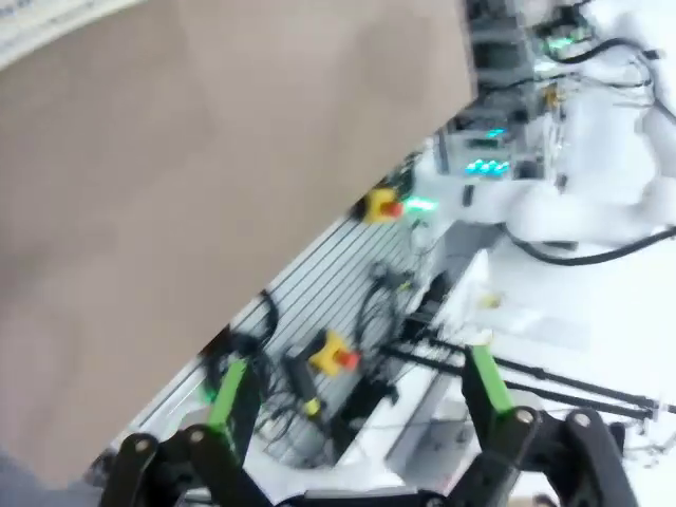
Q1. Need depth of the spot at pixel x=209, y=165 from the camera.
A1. Estimated at 0.42 metres.

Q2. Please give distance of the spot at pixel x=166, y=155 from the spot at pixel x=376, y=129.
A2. My estimate is 0.39 metres.

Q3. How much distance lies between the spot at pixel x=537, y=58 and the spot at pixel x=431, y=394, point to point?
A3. Looks like 2.15 metres.

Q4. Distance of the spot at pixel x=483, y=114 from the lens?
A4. Maybe 2.58 metres.

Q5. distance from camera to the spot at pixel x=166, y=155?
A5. Somewhere near 0.38 metres.

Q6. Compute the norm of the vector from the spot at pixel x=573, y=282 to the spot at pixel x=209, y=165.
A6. Best guess: 3.00 metres.

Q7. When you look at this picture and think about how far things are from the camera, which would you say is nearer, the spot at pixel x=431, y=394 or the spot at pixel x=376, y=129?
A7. The spot at pixel x=376, y=129 is nearer.

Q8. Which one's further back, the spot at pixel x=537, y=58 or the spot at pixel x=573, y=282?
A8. I'd go with the spot at pixel x=573, y=282.

